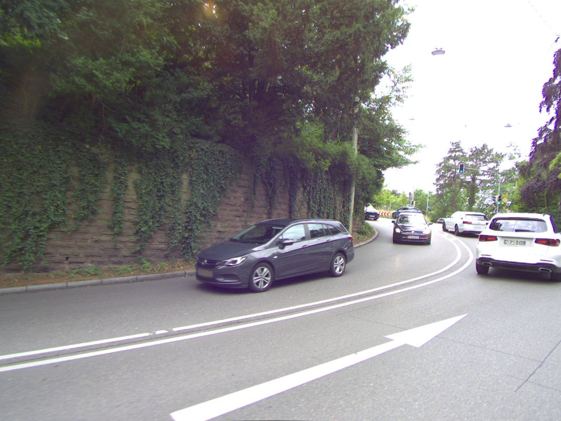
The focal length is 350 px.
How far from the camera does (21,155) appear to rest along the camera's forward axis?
7.88 m

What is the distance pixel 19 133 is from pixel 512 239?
11800 millimetres

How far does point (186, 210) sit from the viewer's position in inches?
392

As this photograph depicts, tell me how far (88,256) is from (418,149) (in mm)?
19858

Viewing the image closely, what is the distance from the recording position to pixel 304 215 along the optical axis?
13.9 meters

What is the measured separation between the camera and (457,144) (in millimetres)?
72670

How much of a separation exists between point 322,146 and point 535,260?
8417 mm

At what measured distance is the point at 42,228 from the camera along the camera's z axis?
7995 mm

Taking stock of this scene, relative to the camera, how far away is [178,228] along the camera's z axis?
964 cm

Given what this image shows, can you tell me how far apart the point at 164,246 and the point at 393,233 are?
12.1 m

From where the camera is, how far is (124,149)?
908 cm

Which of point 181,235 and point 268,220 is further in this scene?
point 268,220

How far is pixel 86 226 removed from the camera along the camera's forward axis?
28.0 feet

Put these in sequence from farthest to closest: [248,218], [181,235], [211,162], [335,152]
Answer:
1. [335,152]
2. [248,218]
3. [211,162]
4. [181,235]

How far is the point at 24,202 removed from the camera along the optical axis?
25.7 feet

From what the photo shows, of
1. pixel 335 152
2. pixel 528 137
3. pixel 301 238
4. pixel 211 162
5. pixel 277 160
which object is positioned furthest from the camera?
pixel 528 137

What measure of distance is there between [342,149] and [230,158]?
6.12 m

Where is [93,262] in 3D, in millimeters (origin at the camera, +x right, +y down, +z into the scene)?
(-4611, 1241, 8423)

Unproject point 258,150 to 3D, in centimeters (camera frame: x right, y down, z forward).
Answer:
(-69, -185, 1110)

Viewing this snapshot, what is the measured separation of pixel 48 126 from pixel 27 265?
3.20 m

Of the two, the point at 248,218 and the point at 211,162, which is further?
the point at 248,218

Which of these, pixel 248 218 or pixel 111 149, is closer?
pixel 111 149

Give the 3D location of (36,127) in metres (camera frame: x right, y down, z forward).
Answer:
(-5.81, -1.90, 8.12)
